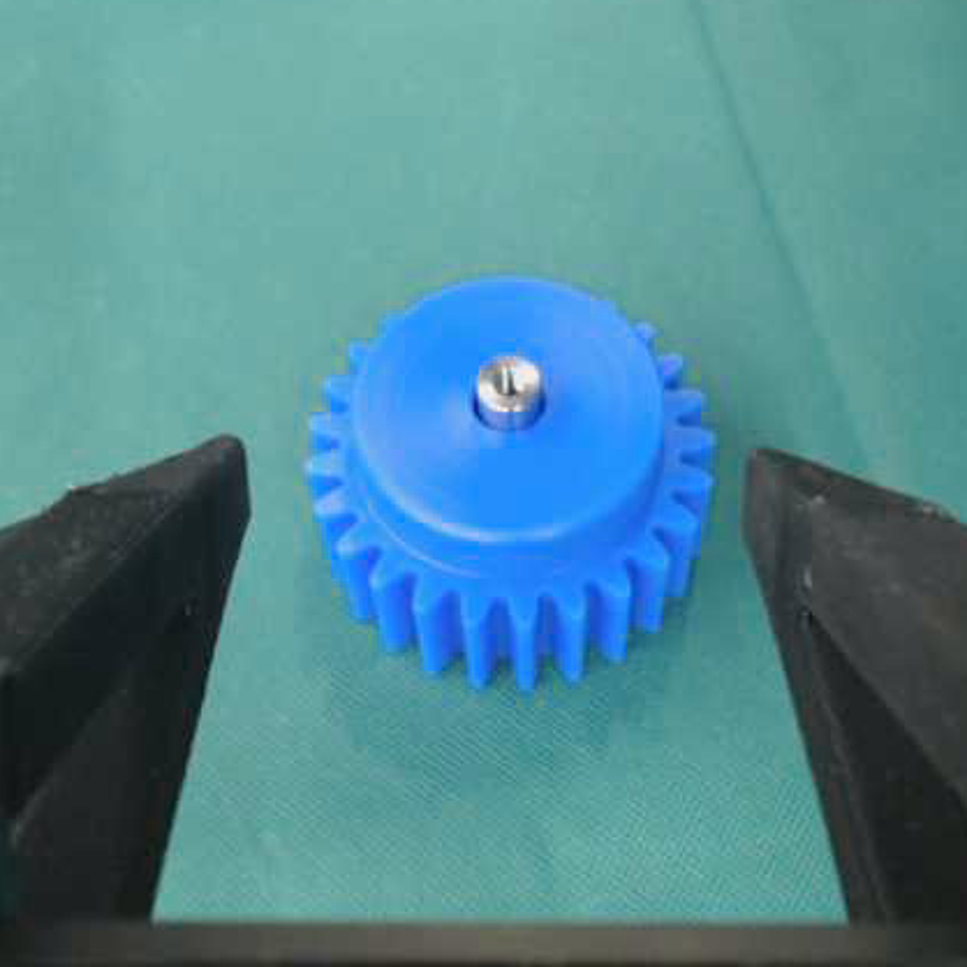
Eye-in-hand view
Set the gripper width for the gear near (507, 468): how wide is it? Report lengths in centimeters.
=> 7.8 centimeters wide.
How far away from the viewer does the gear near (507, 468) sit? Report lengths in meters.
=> Depth: 0.273 meters.
